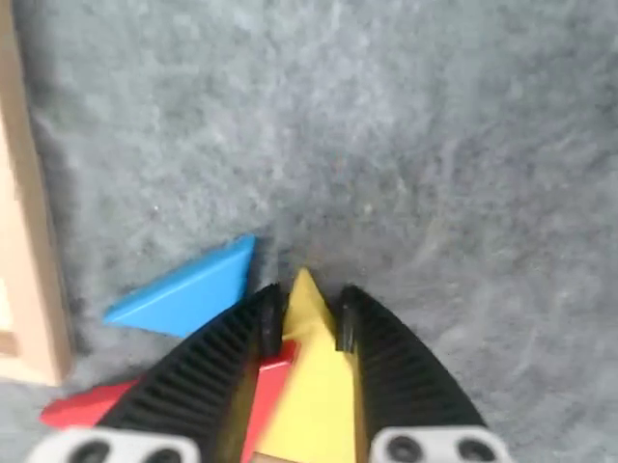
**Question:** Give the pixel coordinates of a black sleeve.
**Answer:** The camera can't see the black sleeve from here.

